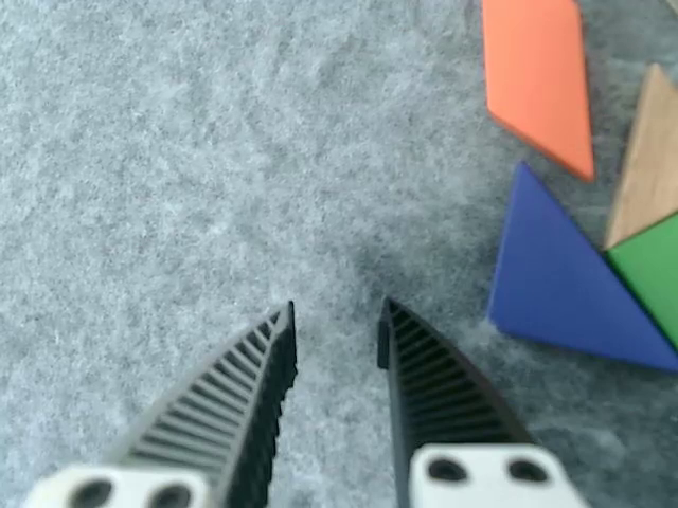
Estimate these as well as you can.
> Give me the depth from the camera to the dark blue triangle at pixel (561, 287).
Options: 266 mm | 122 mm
122 mm
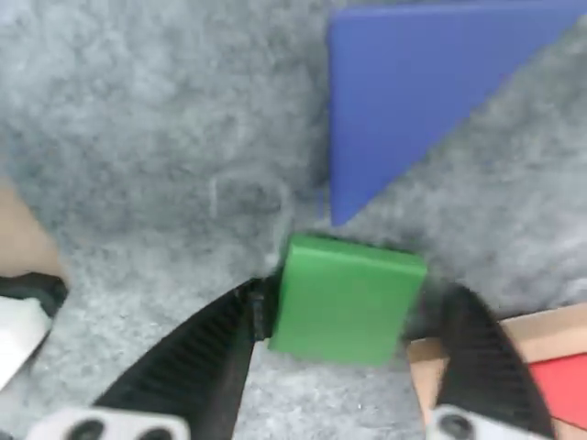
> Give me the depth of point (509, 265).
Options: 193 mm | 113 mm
113 mm
